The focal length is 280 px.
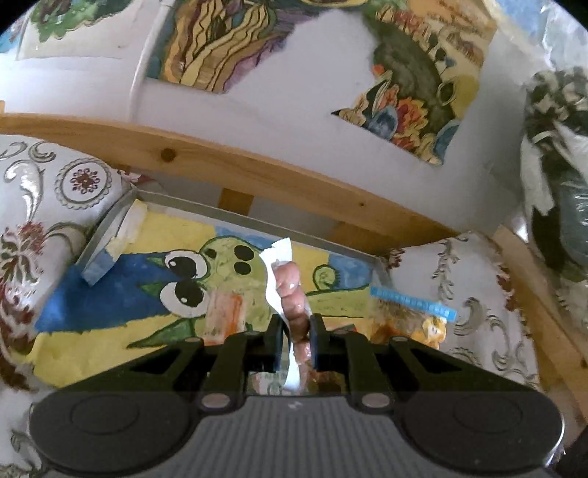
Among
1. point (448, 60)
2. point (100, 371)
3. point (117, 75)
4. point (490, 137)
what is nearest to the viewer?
point (100, 371)

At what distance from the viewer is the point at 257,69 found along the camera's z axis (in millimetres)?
320

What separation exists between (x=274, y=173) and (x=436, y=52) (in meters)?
0.358

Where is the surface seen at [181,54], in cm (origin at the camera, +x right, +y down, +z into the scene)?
(-16.2, -28.2, 28.1)

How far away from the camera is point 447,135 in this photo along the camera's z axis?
41.7 centimetres

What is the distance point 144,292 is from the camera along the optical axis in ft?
0.798

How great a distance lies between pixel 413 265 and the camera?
1.198 feet

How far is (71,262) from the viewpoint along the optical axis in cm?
19.0

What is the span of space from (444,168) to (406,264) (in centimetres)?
23.9

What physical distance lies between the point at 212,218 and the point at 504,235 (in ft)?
1.991

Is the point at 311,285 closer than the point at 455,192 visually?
Yes

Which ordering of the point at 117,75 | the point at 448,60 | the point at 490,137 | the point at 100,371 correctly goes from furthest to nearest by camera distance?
the point at 490,137 > the point at 448,60 > the point at 117,75 > the point at 100,371

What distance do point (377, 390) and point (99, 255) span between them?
27.8 cm

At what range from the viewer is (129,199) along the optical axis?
28.1cm

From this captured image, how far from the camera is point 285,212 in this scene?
15.08 inches

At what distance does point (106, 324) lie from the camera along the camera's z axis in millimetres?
200

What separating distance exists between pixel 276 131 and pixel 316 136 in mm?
63

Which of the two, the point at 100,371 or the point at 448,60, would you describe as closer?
the point at 100,371

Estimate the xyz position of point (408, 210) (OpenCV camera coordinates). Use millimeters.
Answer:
(184, -74, 420)

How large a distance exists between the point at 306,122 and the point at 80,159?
31.8cm

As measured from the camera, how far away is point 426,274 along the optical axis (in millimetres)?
349

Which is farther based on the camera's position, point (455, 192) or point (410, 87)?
point (455, 192)

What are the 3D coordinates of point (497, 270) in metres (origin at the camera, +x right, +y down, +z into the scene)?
(0.301, 0.023, 0.326)
